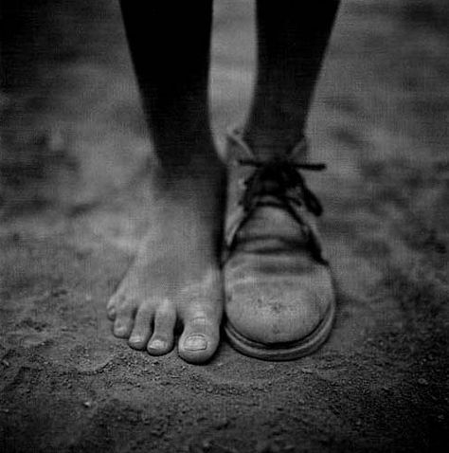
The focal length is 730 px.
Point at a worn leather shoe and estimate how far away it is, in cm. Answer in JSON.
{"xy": [274, 256], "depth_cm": 61.4}
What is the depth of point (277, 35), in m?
0.598
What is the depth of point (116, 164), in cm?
80.4
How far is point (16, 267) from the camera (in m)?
0.658
